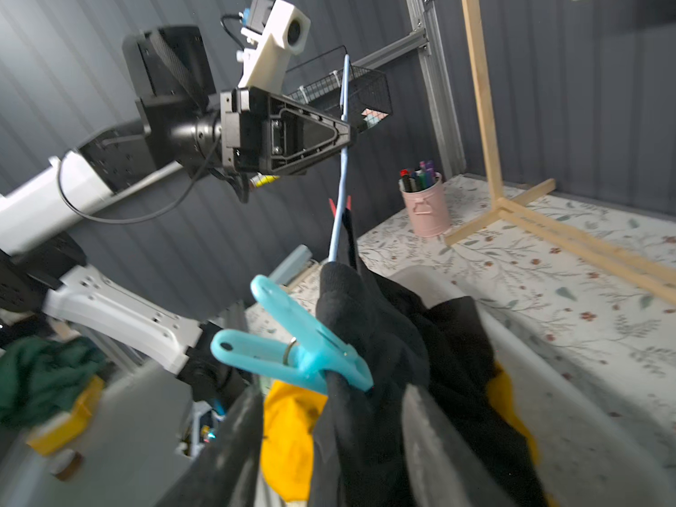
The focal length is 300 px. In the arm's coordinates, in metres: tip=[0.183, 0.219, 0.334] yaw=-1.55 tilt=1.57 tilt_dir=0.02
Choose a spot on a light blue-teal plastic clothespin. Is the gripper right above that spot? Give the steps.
Light blue-teal plastic clothespin: at (328, 357)
Spot straight below the gripper: (342, 409)
Error right in the image: about -0.002 m
Error up in the image: about 0.013 m
Image right, in the arm's axes = (cos(yaw), sin(yaw)) = (cos(-1.55), sin(-1.55)) = (0.021, -1.000)
Image up, in the arm's axes = (-sin(yaw), cos(yaw)) = (1.000, 0.021)
Move = error right * image right + error up * image up = -0.002 * (0.021, -1.000) + 0.013 * (1.000, 0.021) = (0.013, 0.002) m
New position = tip + move = (0.183, 0.219) + (0.013, 0.002) = (0.196, 0.221) m
Distance to move = sqrt(0.013^2 + 0.002^2) = 0.013 m
Lined up (within 0.02 m)? 0.013 < 0.02, so yes
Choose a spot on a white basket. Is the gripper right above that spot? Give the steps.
White basket: at (595, 468)
Spot straight below the gripper: (342, 409)
Error right in the image: about 0.134 m
Error up in the image: about 0.084 m (measured parallel to the ground, though from here the point appears below the landing spot)
Image right, in the arm's axes = (cos(yaw), sin(yaw)) = (cos(-1.55), sin(-1.55)) = (0.021, -1.000)
Image up, in the arm's axes = (-sin(yaw), cos(yaw)) = (1.000, 0.021)
Move = error right * image right + error up * image up = 0.134 * (0.021, -1.000) + 0.084 * (1.000, 0.021) = (0.087, -0.132) m
New position = tip + move = (0.183, 0.219) + (0.087, -0.132) = (0.270, 0.087) m
Distance to move = sqrt(0.087^2 + (-0.132)^2) = 0.158 m
Lined up (within 0.02 m)? 0.158 >= 0.02, so no
